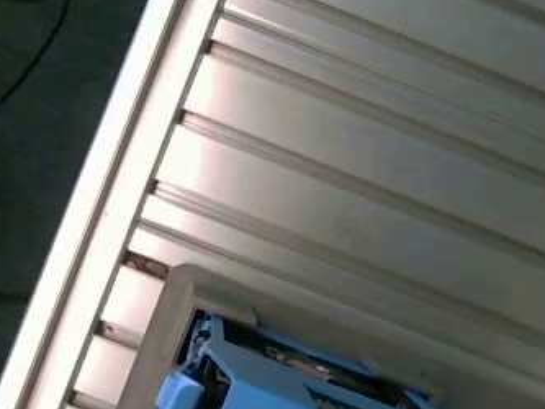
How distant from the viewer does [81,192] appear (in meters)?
0.335

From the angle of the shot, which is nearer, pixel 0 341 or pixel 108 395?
pixel 108 395

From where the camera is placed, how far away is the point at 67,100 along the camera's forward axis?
1.142 m

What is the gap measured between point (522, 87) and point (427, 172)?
0.069m

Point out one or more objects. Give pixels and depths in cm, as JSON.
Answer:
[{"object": "grey holder", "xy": [177, 303], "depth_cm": 32.9}, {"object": "disk", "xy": [331, 408], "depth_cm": 20.3}]

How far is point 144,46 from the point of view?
339 mm

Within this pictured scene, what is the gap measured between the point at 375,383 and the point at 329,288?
0.206ft

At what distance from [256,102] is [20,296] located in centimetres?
93.0

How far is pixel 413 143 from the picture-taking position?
13.81 inches

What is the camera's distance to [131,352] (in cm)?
33.6

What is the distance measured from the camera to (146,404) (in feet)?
1.072

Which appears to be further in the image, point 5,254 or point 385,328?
point 5,254

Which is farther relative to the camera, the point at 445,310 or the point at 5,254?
the point at 5,254

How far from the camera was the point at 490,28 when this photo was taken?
1.165 ft

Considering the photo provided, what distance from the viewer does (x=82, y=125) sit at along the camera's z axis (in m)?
1.142

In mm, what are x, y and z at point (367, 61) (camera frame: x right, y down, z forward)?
(50, -76, 350)

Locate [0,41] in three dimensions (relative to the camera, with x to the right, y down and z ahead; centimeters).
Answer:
(-49.1, -29.5, 113.7)

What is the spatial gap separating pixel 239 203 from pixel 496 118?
0.145 meters
